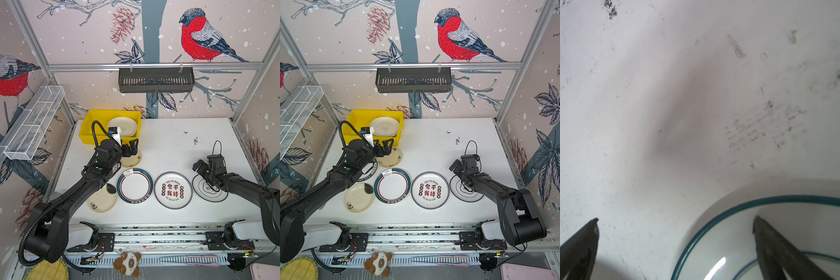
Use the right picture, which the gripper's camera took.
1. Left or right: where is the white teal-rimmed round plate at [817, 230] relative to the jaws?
right
